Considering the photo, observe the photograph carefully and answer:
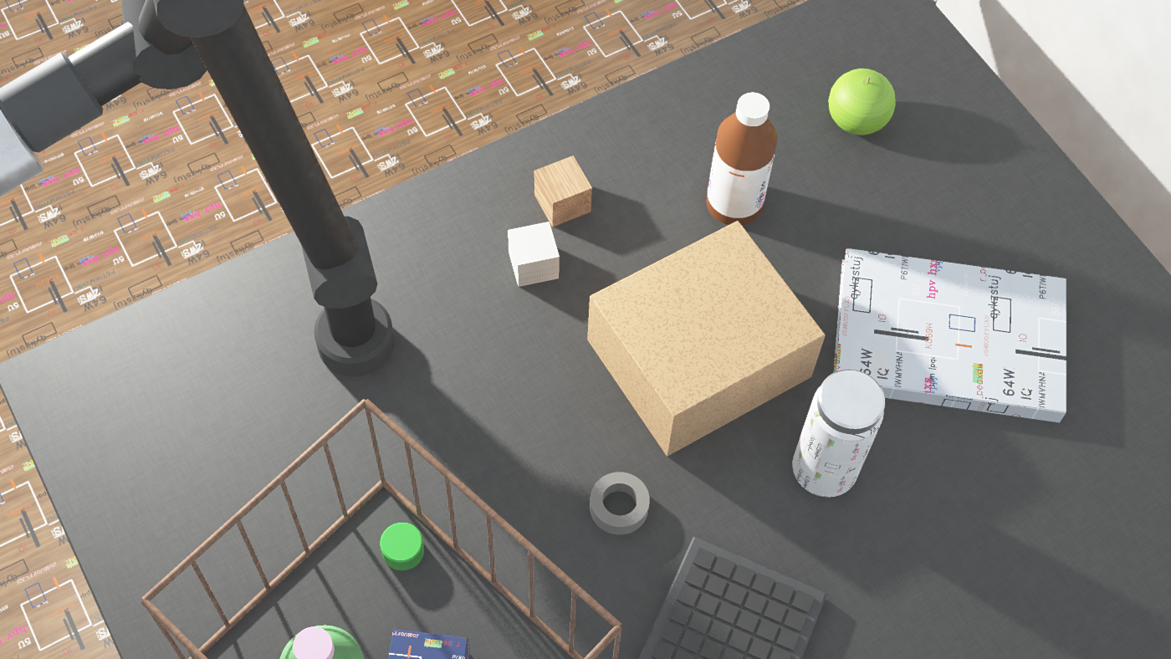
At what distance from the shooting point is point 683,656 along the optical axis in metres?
1.365

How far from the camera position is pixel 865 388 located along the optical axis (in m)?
1.346

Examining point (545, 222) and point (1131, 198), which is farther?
point (1131, 198)

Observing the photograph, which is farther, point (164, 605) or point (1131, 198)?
point (1131, 198)

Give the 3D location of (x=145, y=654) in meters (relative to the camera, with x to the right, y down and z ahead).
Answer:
(-0.386, 0.285, 1.371)

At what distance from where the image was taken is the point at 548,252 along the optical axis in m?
1.533

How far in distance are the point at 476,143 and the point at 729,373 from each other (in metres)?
1.457

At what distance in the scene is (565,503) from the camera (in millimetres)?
1450

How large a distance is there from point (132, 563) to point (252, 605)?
0.120 m

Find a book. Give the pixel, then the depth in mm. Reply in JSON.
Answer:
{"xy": [954, 334], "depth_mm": 1523}

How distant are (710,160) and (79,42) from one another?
1671mm

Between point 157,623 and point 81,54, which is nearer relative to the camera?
point 81,54

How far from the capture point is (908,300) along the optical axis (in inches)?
60.63

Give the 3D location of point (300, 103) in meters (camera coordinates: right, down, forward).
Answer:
(-0.515, -0.409, 2.826)

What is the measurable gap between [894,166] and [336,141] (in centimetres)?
138.7

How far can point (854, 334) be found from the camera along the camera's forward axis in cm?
152.0

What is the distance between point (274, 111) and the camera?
1.158 m

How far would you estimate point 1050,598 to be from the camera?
1417 mm
